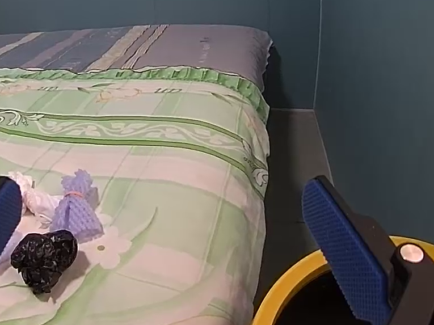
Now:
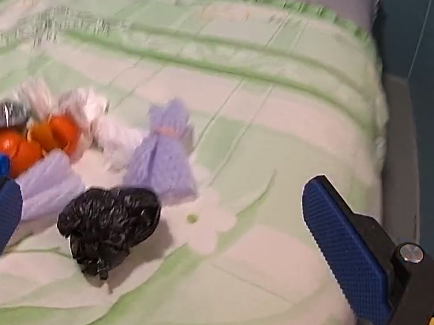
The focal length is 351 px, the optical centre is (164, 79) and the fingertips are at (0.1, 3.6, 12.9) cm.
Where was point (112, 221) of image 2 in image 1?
[44, 252]
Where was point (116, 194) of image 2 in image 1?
[45, 235]
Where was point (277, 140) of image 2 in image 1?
[159, 187]
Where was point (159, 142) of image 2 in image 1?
[71, 200]
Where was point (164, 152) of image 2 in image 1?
[75, 207]
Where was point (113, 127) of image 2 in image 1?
[39, 197]
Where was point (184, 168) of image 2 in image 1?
[90, 216]
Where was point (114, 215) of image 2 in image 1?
[45, 248]
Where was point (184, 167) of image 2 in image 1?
[90, 215]
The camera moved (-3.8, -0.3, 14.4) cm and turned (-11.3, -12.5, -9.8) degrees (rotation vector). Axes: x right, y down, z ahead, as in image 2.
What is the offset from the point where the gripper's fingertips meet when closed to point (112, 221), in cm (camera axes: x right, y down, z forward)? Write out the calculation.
Same point in image 1: (44, 252)
Lens distortion: too large to triangulate
Estimated depth ≈ 23.4 cm
Right of the camera ≈ -3.7 cm
Down from the camera ≈ 10.2 cm
From the fingertips = (right, down, depth) - fingertips = (-3.7, 10.2, 23.4) - (0.1, 3.6, 12.9) = (-3.8, 6.6, 10.5) cm
Between the fingers? no
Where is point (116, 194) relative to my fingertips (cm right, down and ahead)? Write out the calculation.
Same point in image 1: (45, 235)
Lens distortion: too large to triangulate
Estimated depth ≈ 25.3 cm
Right of the camera ≈ -3.6 cm
Down from the camera ≈ 8.7 cm
From the fingertips = (right, down, depth) - fingertips = (-3.6, 8.7, 25.3) - (0.1, 3.6, 12.9) = (-3.7, 5.1, 12.4) cm
Between the fingers? no
